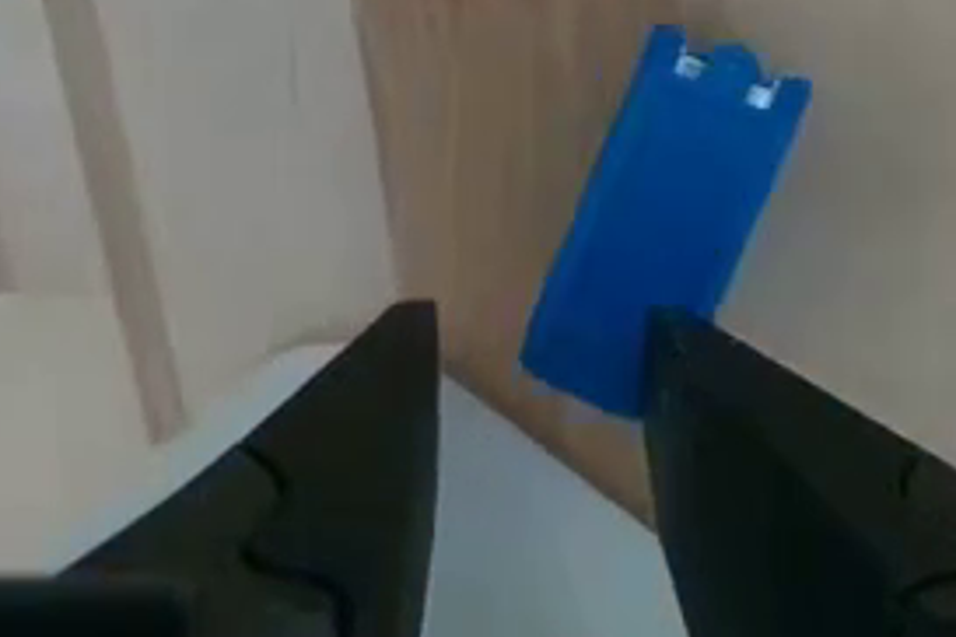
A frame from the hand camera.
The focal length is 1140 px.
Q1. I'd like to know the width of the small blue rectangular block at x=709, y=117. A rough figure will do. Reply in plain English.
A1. Close to 16 mm.

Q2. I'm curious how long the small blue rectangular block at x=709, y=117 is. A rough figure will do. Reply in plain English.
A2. around 38 mm

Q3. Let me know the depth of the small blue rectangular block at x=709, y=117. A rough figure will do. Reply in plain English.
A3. About 108 mm from the camera.

